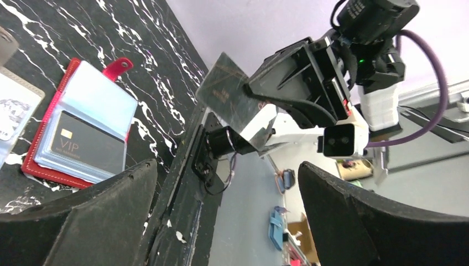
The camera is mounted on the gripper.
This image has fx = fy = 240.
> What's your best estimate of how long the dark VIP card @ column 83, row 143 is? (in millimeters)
approx. 83 mm
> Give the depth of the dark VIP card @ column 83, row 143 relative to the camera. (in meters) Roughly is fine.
approx. 0.27 m
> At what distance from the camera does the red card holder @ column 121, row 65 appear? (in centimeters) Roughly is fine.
approx. 34 cm
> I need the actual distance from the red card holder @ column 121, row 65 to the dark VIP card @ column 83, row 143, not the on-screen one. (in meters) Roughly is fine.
approx. 0.13 m
